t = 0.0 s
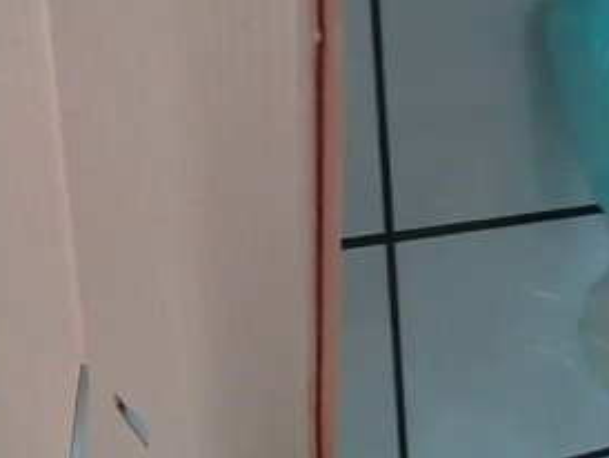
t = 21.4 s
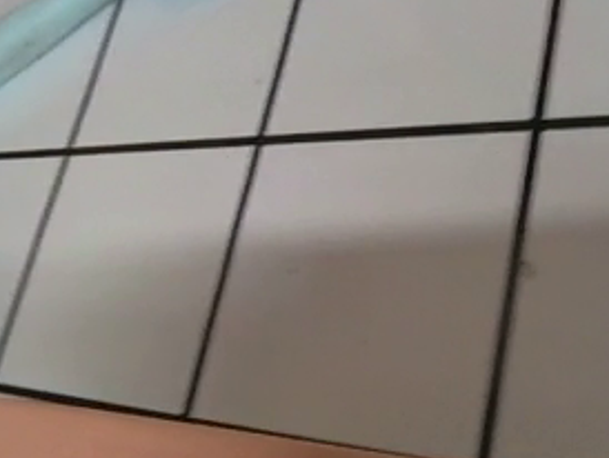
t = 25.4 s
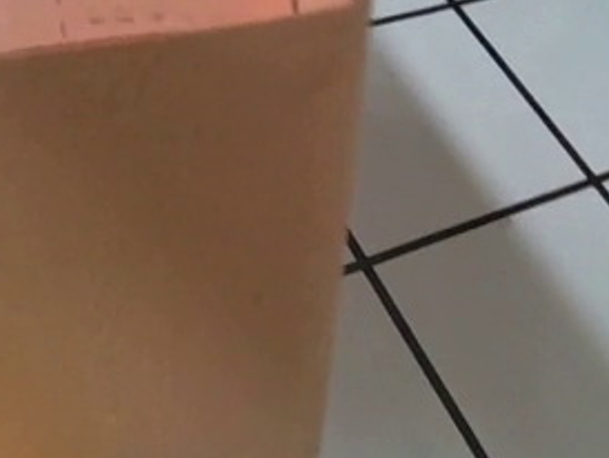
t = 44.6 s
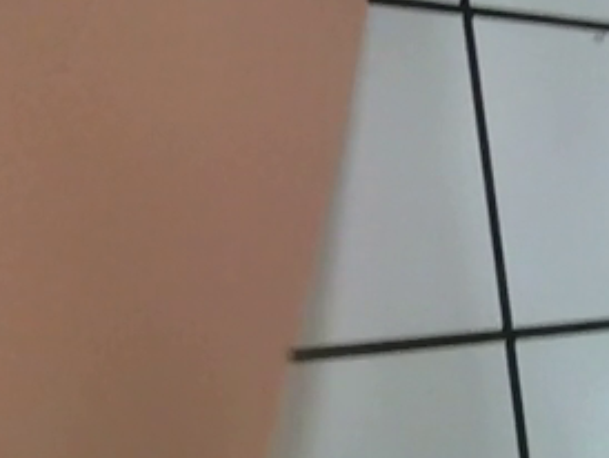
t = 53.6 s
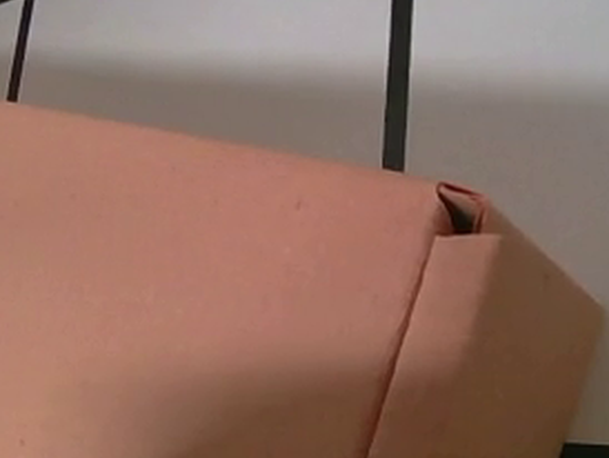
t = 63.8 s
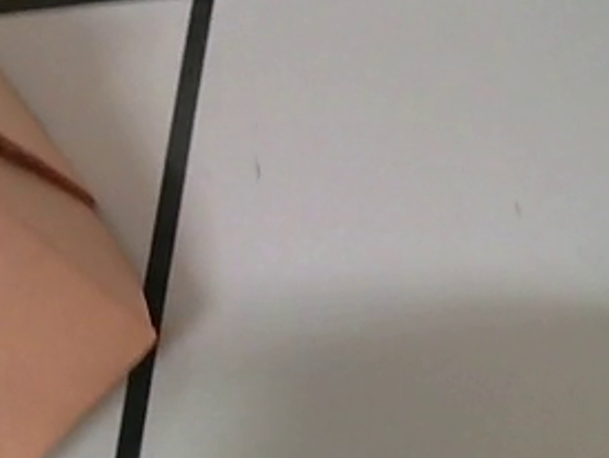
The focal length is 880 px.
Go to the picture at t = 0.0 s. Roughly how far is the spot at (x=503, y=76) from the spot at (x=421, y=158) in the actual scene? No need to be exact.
Roughly 4 cm.
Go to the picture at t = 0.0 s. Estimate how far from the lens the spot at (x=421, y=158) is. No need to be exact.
Estimated at 31 cm.
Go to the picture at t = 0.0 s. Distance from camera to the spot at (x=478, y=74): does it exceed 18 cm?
Yep
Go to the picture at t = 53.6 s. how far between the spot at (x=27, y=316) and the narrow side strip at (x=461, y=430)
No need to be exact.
About 6 cm.
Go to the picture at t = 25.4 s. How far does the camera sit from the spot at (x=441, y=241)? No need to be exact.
Depth: 30 cm.
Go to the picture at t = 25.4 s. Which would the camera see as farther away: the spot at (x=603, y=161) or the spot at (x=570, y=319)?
The spot at (x=603, y=161) is farther.
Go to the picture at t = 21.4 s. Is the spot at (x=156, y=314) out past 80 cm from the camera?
Nope
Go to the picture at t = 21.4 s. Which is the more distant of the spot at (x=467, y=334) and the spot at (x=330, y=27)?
The spot at (x=330, y=27) is farther.
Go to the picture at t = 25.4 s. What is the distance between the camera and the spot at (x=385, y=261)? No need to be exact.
About 29 cm.
